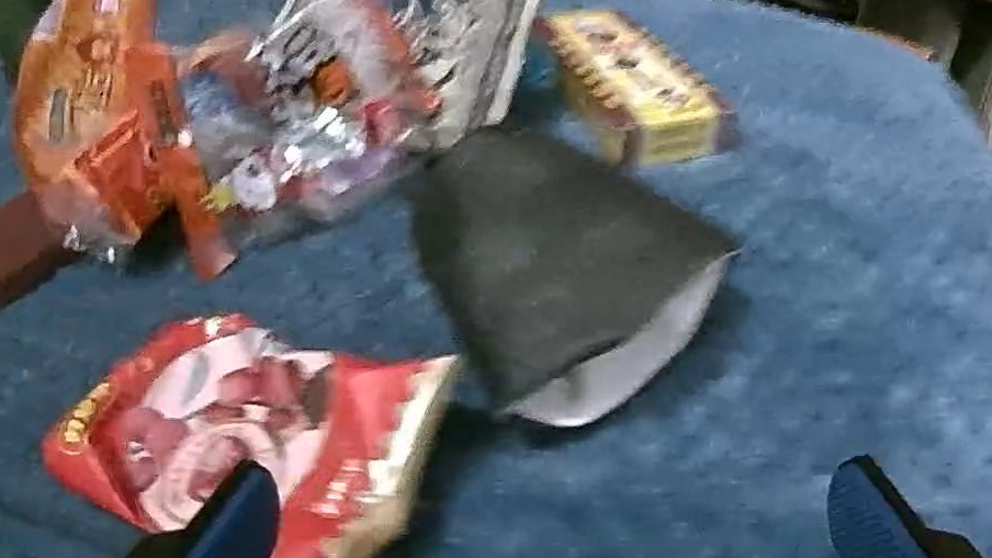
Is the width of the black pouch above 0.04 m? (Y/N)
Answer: Y.
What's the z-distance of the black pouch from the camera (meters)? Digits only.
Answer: 0.170
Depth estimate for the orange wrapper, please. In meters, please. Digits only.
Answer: 0.246
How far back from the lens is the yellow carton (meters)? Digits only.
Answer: 0.306
